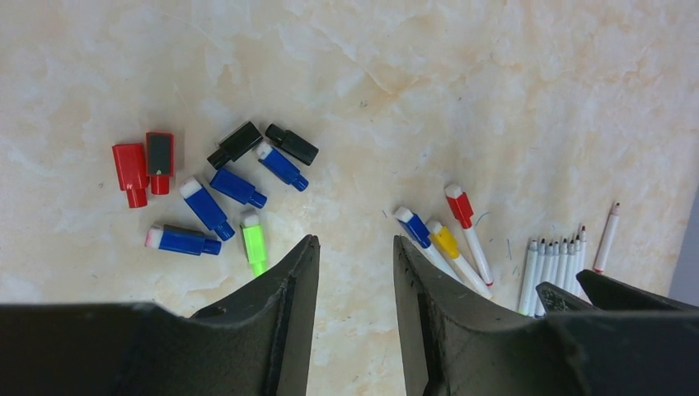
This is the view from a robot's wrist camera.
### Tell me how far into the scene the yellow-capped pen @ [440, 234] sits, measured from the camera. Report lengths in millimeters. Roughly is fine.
286 mm

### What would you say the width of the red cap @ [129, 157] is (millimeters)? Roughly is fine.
13 mm

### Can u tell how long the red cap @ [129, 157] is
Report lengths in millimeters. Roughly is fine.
33 mm

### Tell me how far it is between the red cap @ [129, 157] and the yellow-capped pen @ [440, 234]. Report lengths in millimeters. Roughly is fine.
218 mm

